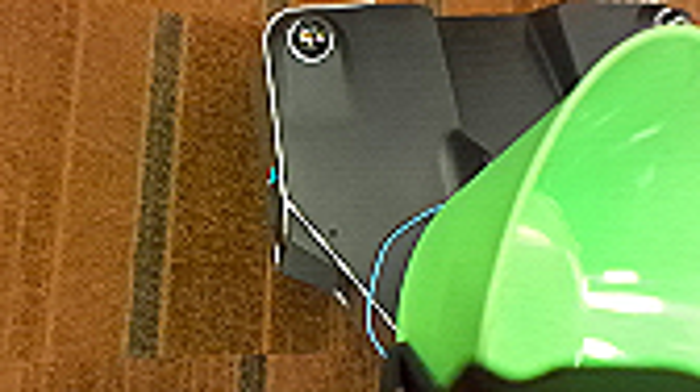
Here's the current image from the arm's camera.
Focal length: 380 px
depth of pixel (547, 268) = 18 cm
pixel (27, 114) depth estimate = 67 cm
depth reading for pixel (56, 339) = 64 cm
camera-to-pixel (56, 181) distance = 66 cm
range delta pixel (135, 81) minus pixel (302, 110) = 25 cm
